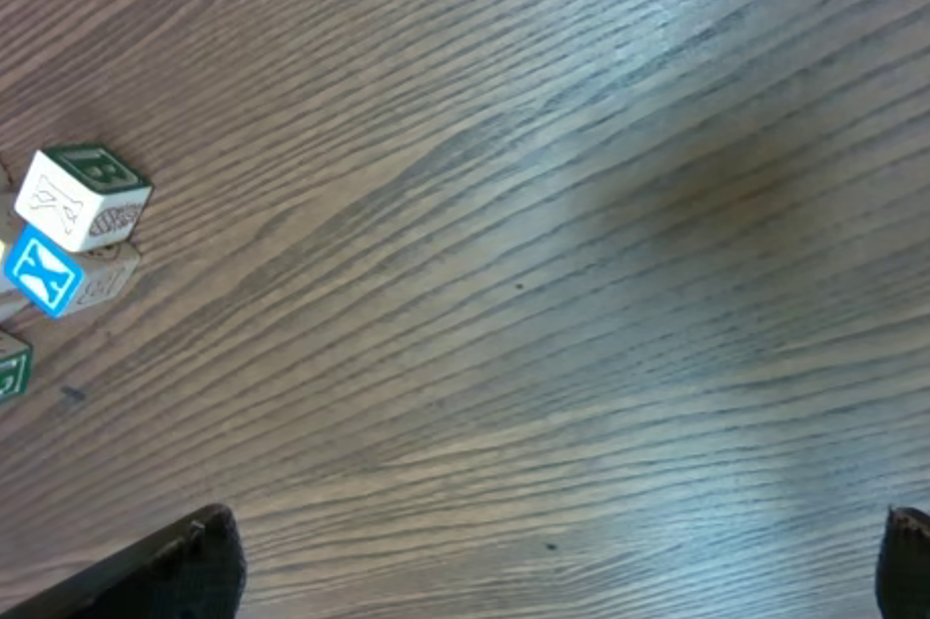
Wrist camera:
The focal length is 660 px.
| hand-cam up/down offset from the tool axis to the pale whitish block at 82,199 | Up: 2 millimetres |
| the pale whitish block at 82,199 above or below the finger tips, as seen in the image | Above |
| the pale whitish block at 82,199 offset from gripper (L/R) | Left: 185 millimetres |
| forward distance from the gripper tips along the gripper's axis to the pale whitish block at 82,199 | 174 millimetres |
